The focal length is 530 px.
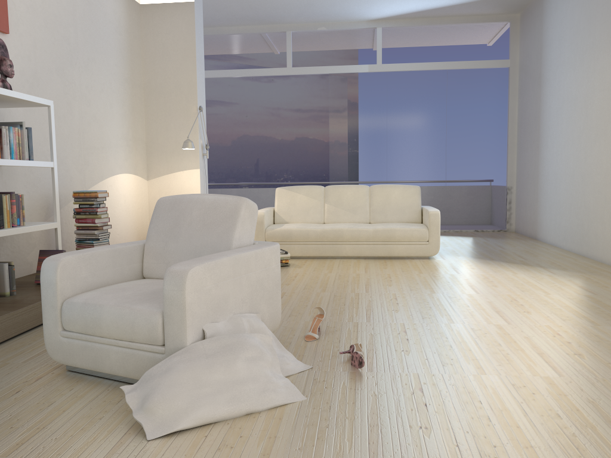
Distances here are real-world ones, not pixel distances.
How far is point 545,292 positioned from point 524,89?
517 cm

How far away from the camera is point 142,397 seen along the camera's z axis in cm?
206

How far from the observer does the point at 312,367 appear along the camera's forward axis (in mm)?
2634

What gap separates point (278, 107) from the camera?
580 inches

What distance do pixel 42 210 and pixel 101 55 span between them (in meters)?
2.02

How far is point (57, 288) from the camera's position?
258cm

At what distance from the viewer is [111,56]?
19.5ft

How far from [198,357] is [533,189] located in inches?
278

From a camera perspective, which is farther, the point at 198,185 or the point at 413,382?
the point at 198,185

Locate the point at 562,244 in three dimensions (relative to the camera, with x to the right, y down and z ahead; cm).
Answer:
(331, 20, 680)

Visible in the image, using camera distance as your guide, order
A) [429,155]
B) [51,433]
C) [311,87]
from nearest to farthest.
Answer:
[51,433] → [429,155] → [311,87]

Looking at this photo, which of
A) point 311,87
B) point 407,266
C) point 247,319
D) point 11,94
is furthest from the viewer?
point 311,87

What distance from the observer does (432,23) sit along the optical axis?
8.81m

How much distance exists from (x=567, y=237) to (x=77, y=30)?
20.0 ft

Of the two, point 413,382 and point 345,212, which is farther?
point 345,212

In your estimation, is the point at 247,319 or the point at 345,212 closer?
the point at 247,319

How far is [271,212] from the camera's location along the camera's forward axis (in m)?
6.71

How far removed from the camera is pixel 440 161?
29.7 ft

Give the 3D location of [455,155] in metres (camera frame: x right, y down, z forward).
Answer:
(2.55, -1.24, 9.00)

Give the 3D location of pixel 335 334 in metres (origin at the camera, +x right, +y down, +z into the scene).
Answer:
(0.18, 0.64, 3.20)

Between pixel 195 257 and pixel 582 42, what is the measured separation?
220 inches

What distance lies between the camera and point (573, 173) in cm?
647

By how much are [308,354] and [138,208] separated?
4.47 meters
